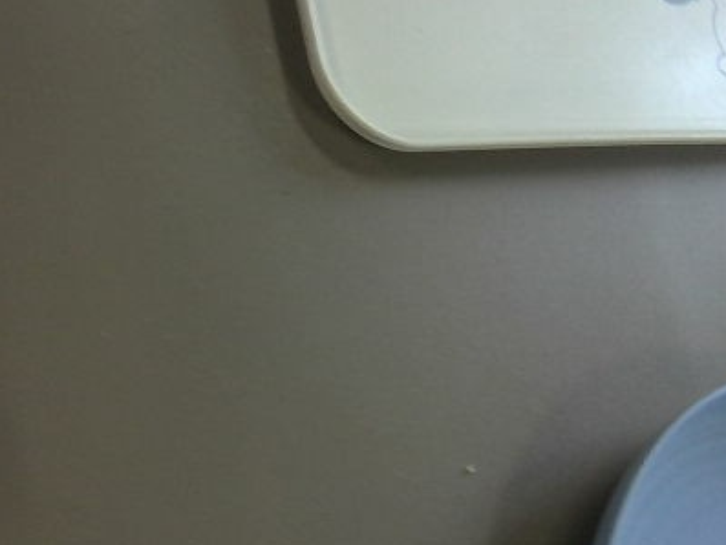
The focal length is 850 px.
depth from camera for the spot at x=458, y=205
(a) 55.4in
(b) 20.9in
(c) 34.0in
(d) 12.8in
d
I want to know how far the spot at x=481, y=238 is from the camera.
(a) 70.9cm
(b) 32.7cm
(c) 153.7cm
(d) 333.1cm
b
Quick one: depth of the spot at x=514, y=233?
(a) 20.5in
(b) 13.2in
b
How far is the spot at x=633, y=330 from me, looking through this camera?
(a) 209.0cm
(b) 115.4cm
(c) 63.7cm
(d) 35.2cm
d
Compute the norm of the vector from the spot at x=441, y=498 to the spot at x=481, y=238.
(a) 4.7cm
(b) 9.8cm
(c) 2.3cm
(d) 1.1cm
b
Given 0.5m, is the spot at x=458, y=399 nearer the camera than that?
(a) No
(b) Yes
b
